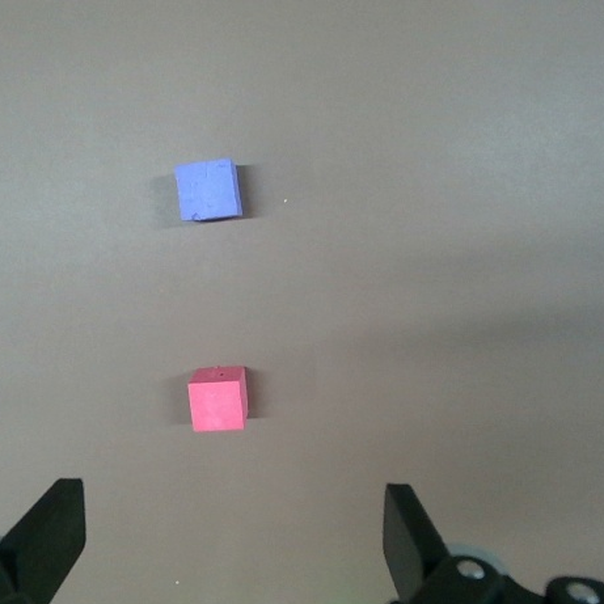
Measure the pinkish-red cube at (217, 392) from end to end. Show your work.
Actual size ≈ 7.7 cm
Opposite edges: (216, 367), (219, 431)
Apparent size = √((219 − 216)² + (431 − 367)²) = 64 px
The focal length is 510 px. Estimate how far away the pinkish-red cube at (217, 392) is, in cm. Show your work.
Distance from the camera = focal length × actual size ÷ apparent size = 510 × 7.7 ÷ 64 = 61.4 cm
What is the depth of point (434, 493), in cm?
65.4
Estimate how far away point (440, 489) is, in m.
0.653
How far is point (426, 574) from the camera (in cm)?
11.5
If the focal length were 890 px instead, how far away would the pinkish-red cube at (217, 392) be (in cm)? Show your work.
Distance from the camera = focal length × actual size ÷ apparent size = 890 × 7.7 ÷ 64 = 107.1 cm
